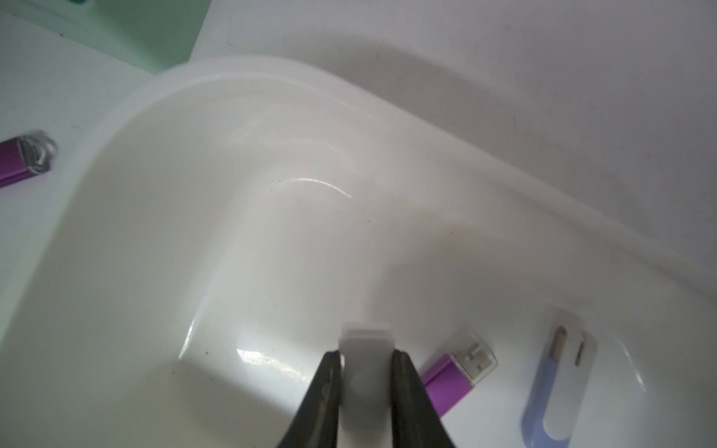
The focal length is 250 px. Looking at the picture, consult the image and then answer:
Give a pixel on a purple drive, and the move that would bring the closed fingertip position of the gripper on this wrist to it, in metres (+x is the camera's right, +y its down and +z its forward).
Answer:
(445,379), offset (0.040, 0.018, 0.023)

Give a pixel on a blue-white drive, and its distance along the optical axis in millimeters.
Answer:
(558, 388), 125 millimeters

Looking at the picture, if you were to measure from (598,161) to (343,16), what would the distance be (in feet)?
0.49

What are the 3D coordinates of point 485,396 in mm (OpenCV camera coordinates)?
(63, 80, 124)

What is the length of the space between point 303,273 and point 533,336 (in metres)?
0.12

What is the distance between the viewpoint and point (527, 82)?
0.426 feet

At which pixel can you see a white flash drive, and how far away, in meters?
[364,336], 0.088 meters

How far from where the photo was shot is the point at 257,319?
0.12 meters

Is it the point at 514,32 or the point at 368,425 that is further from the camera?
the point at 514,32

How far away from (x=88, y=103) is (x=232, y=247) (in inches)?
3.59

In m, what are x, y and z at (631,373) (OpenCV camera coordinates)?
(0.138, 0.071, 0.127)

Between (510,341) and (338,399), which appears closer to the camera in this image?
(338,399)

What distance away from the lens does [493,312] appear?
0.408ft

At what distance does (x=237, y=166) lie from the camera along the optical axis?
0.12 meters

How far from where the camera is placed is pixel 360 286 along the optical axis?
0.12 meters

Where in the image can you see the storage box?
(271, 66)

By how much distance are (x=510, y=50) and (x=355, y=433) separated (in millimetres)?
175

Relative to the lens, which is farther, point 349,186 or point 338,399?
point 349,186

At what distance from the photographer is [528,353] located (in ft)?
0.41

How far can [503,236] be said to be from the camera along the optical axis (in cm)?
12.5

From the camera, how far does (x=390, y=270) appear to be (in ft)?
0.40
